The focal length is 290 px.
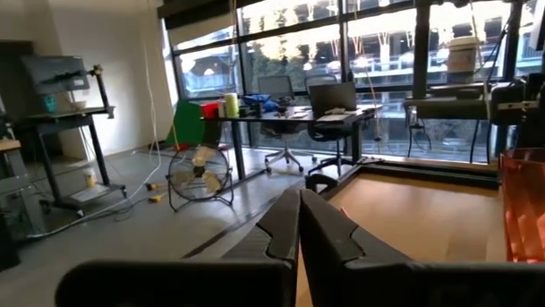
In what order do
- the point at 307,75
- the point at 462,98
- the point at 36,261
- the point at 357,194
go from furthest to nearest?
the point at 307,75 > the point at 36,261 > the point at 462,98 > the point at 357,194

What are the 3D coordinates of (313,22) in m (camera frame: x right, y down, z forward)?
(0.500, -1.589, 3.508)

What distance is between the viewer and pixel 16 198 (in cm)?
260.7

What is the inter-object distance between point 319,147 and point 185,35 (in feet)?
9.815

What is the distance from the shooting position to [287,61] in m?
3.835

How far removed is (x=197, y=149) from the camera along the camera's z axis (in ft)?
9.704

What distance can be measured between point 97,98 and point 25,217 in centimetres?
138.0

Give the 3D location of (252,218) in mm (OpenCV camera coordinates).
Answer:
(-161, 531, 2358)

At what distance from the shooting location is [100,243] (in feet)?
7.288

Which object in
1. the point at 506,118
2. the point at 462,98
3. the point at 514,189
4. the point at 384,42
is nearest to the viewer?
the point at 514,189

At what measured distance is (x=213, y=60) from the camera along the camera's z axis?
455.6cm

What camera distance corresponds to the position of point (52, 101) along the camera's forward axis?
9.144 feet

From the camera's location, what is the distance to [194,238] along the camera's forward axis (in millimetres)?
2162

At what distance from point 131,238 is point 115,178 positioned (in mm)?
1792

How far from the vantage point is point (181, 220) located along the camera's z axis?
2477 mm

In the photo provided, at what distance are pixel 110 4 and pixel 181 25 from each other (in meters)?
1.056

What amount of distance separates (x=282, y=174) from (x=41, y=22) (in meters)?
4.036

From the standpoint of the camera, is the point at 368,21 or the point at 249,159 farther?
the point at 249,159

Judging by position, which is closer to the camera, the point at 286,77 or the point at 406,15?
the point at 406,15

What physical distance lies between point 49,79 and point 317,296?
337.8 centimetres

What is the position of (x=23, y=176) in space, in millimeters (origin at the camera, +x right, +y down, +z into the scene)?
(-2336, 219, 2684)

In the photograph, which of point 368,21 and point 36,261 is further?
point 368,21

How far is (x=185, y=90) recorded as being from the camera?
16.599 feet
